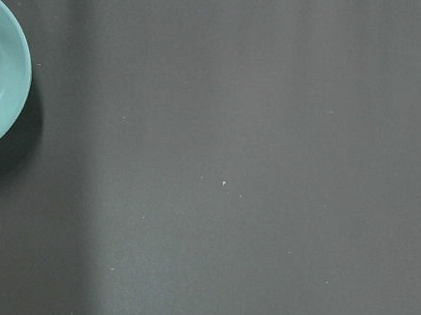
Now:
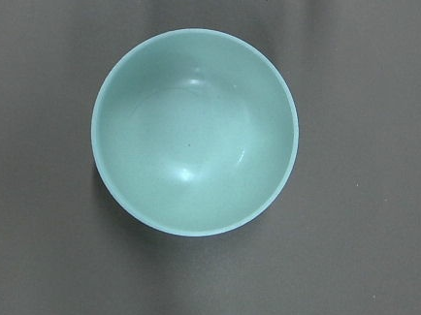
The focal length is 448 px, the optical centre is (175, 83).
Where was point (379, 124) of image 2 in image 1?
[142, 61]
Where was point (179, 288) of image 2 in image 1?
out of view
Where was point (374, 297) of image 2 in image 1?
[142, 218]
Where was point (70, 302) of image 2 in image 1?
out of view
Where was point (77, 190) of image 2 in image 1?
out of view
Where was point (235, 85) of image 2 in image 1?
out of view
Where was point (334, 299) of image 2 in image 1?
[105, 223]
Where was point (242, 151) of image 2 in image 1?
[8, 92]
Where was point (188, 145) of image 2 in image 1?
out of view
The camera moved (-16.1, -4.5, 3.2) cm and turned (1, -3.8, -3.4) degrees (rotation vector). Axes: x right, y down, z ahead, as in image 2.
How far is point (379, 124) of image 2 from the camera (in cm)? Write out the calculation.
In image 1: (142, 61)
Lens distortion: small
With the camera's turn undone = (142, 61) rotated by (-1, 3.8, 3.4) degrees = (173, 68)
Disparity in x = 173 − 379 = -206 px
Pixels from centre = 173 − 175 = -2 px
Depth = (focal length × move right − pixels from centre × move ahead) / disparity = (448 × (-16.1) − (-2) × 3.2) / (-206) = (-7212.8 − (-6.4)) / (-206) = -7206.4 / (-206) = 35.0 cm
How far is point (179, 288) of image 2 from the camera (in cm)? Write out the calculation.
In image 1: out of view, so can't triangulate
Estimated depth ≈ 34.0 cm
